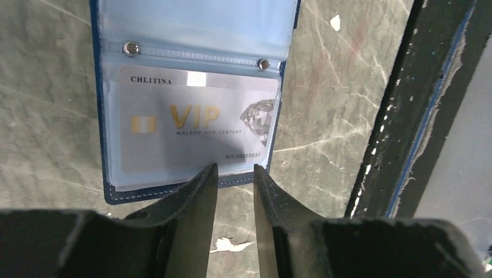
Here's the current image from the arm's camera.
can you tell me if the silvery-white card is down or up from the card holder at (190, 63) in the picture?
down
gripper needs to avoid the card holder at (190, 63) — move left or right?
right
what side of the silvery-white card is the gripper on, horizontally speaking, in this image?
right
